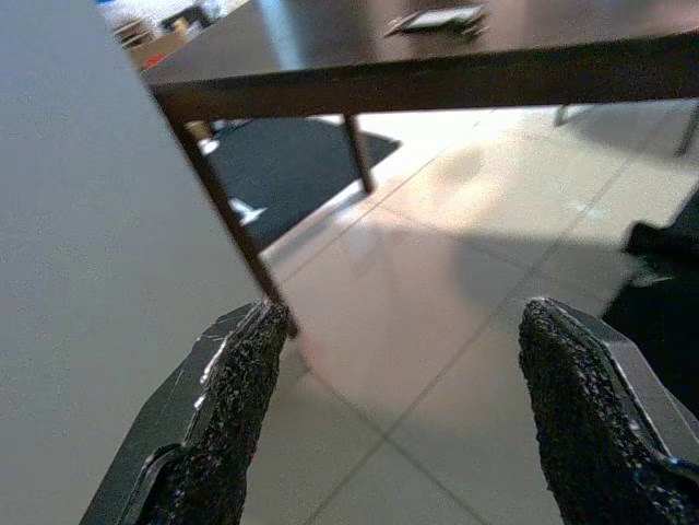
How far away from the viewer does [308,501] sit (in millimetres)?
837

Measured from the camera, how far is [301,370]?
1.03 m

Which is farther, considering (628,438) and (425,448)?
(425,448)

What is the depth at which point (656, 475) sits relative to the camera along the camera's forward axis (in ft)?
0.20

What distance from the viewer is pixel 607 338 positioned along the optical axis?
0.275 feet

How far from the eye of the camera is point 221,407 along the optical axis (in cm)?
7.5

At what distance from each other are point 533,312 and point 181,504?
78 mm

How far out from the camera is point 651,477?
0.06m

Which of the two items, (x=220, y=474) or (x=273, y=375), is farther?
(x=273, y=375)

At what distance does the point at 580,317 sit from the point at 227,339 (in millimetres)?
73

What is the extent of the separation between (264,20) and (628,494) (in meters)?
0.99

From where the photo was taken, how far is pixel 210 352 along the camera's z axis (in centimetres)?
8.2

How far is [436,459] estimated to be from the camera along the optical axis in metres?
0.82

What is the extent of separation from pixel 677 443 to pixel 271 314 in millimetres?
77

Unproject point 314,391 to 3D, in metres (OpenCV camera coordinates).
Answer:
(-0.084, 0.293, 0.999)

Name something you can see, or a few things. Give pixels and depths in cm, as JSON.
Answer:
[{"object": "table leg", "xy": [235, 220], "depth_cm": 92.1}]

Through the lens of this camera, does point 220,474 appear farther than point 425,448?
No

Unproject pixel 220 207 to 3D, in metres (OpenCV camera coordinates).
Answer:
(-0.262, -0.107, 0.887)
